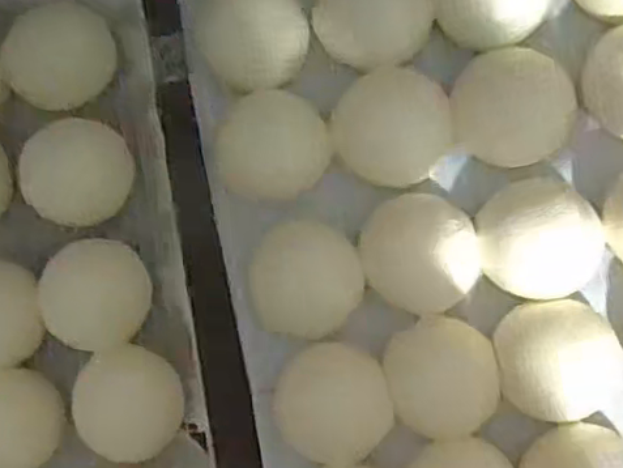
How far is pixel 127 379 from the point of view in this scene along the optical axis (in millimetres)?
642

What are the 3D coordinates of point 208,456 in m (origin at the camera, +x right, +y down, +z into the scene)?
(-0.084, 0.182, 0.651)

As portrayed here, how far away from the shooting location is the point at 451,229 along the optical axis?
0.58 metres

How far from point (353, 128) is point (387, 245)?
3.72 inches

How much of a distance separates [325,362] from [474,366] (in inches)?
4.41

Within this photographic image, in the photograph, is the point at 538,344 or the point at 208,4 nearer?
the point at 538,344

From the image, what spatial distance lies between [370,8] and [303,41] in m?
0.06

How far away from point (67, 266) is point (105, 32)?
197 millimetres

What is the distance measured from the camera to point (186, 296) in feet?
2.15

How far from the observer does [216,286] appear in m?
0.65

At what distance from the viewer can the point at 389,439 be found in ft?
1.97

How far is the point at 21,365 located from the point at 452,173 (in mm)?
389

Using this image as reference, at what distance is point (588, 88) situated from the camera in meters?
0.59

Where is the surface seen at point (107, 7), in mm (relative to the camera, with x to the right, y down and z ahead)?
(-170, -189, 665)

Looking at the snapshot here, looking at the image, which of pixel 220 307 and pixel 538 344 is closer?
pixel 538 344

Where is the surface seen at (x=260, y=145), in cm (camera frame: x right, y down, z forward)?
(-3.9, -6.8, 61.7)

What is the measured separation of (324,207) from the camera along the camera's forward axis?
0.61 meters

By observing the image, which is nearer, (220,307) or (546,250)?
(546,250)

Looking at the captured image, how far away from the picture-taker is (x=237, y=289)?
2.121 feet

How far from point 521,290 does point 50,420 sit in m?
0.41

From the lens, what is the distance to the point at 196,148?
660mm
